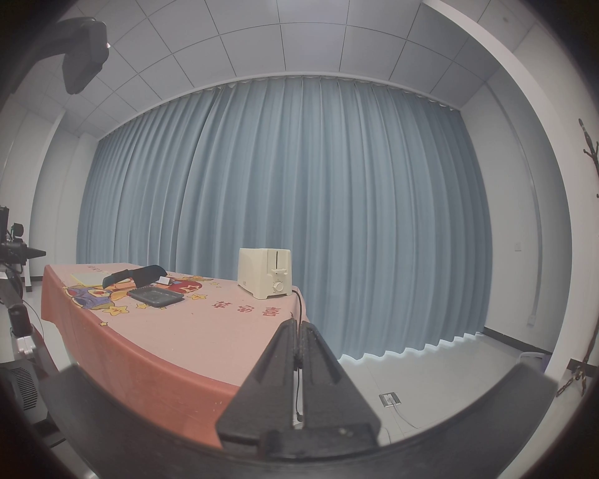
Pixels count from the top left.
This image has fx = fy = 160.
Work out whether the spot at pixel x=231, y=140 or the toaster near x=266, y=271 is the more distant one. -> The spot at pixel x=231, y=140
Taking depth into account, what's the distance between the toaster near x=266, y=271 and the spot at pixel x=343, y=278? Round it. -> Approx. 84 cm
What distance separates the spot at pixel x=231, y=140 from the spot at pixel x=335, y=339? Round it. -> Approx. 197 cm
Relative to the spot at pixel x=268, y=294, how far back does the spot at pixel x=335, y=339 sit? Round it. -> Approx. 67 cm
Estimate how far from the lens the spot at pixel x=304, y=243 is. Round it. -> Approx. 124 cm
What's the depth to the spot at pixel x=343, y=278? Round it. -> Approx. 120 cm
If I drew a straight line from the spot at pixel x=268, y=294 to the spot at pixel x=211, y=258, how long would it be? Round it. -> Approx. 101 cm
